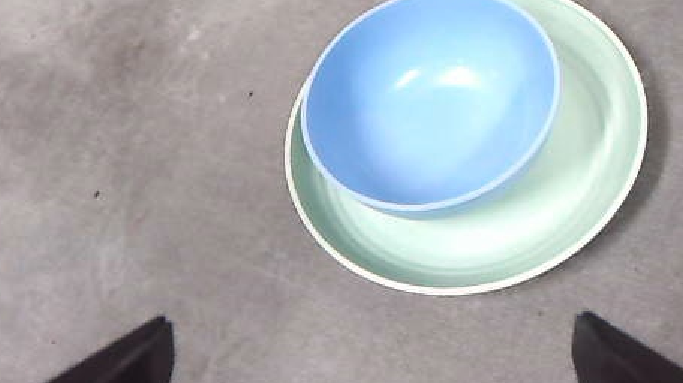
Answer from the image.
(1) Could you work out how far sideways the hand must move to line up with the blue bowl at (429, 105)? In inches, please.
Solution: 1.3 to the right
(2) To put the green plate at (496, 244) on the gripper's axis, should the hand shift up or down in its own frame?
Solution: down
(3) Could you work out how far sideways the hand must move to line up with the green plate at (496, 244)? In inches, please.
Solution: 2.6 to the right
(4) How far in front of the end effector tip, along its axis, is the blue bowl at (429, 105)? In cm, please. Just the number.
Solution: 29.6
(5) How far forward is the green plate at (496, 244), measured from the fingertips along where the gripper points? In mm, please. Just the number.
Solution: 216
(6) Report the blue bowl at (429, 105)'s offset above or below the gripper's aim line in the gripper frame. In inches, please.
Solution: 1.5 down
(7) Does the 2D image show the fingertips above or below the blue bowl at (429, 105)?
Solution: below
